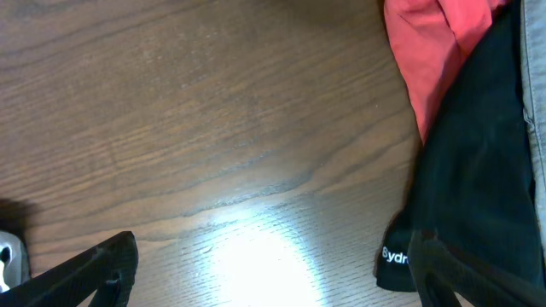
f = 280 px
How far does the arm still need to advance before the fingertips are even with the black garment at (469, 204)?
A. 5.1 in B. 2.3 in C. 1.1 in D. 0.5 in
A. 5.1 in
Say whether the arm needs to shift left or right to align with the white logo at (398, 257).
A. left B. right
B. right
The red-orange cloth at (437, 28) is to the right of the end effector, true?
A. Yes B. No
A. Yes
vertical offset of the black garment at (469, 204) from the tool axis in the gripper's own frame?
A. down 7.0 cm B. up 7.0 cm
A. down 7.0 cm
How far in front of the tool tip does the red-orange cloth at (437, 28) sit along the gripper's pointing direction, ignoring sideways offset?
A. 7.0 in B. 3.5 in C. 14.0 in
A. 7.0 in
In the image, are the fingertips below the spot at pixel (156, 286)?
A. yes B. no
B. no
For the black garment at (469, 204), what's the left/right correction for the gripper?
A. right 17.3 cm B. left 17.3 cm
A. right 17.3 cm
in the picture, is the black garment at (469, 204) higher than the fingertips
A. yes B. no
A. yes
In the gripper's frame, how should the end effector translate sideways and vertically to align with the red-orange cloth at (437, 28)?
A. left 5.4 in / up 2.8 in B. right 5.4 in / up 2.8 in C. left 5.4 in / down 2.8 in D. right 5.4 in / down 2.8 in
B. right 5.4 in / up 2.8 in
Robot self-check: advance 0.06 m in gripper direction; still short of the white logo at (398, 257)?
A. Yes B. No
A. Yes
